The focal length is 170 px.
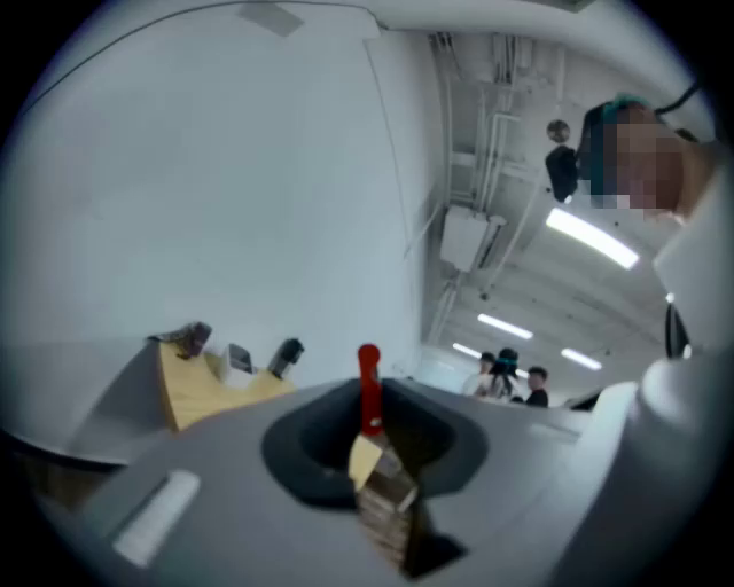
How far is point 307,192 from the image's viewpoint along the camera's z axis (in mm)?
589

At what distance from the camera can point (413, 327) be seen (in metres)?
3.714

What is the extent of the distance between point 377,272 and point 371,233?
0.353 meters

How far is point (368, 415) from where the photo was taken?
0.310ft

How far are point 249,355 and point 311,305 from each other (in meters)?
0.383

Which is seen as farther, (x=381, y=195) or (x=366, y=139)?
(x=381, y=195)

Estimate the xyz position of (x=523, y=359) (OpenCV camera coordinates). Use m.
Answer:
(5.018, 2.151, 4.296)

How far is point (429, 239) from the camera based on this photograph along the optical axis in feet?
7.855

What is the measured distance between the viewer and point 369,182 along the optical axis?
2.853ft

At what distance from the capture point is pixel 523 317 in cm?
306.9

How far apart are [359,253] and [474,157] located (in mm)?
1638

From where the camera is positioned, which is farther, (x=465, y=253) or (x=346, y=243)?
(x=465, y=253)

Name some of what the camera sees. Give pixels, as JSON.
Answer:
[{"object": "small brush", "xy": [369, 453]}]

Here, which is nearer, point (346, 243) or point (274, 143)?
point (274, 143)

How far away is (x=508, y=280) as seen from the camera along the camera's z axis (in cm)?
263.6

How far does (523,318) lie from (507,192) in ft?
9.737

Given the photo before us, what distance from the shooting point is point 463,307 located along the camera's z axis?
13.224 feet

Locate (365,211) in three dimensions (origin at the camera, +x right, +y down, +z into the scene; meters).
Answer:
(-0.021, -0.469, 0.932)
